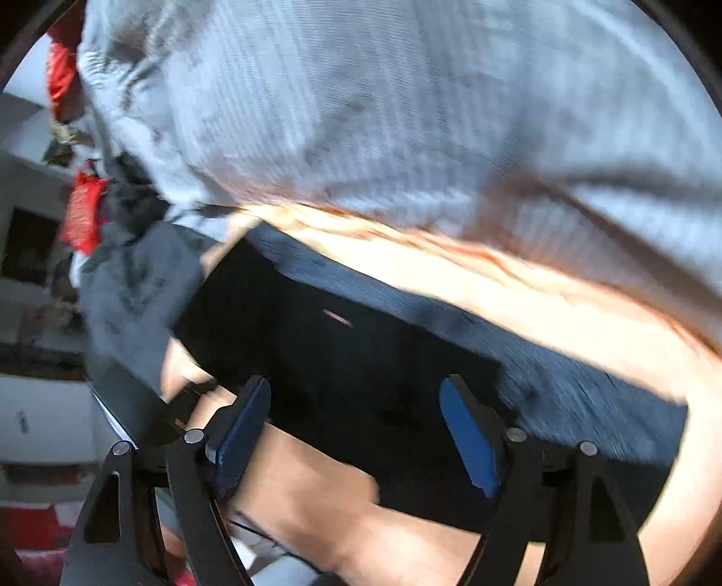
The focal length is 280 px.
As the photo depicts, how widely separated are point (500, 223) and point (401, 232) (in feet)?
0.36

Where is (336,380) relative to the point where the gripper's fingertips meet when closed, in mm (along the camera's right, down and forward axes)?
(-24, 38, 147)

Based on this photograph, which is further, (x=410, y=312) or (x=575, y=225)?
(x=410, y=312)

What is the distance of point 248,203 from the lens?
376 mm

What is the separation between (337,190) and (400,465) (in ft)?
0.91

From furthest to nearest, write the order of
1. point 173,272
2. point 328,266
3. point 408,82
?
point 173,272 → point 328,266 → point 408,82

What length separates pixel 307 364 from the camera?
28.5cm

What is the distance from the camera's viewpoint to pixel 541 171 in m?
0.14

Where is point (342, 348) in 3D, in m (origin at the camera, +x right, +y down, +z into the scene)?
(-0.017, 0.043, 0.285)

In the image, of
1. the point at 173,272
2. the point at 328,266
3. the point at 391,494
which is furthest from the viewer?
the point at 173,272

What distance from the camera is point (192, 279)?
42.9 cm

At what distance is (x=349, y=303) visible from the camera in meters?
0.30

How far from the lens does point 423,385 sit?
0.835ft

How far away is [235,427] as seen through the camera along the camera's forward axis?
78mm

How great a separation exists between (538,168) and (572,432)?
23.4 centimetres

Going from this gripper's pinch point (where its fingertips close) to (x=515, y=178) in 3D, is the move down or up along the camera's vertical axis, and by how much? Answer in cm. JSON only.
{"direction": "up", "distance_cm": 12.6}

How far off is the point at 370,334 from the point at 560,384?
0.654 feet

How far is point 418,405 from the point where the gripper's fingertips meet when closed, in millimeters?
143

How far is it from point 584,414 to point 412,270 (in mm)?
238

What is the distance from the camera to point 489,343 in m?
0.25

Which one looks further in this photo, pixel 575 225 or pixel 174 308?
pixel 174 308

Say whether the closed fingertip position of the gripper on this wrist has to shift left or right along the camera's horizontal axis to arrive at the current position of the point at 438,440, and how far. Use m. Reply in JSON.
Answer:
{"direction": "right", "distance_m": 0.072}

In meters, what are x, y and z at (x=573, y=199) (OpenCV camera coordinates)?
(0.147, -0.074, 0.141)

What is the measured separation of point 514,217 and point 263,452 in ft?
1.15

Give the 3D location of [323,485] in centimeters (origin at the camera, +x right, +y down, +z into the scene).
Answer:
(-3.9, 19.6, 26.2)

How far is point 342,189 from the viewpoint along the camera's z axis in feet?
0.85

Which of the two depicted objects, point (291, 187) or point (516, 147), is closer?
point (516, 147)
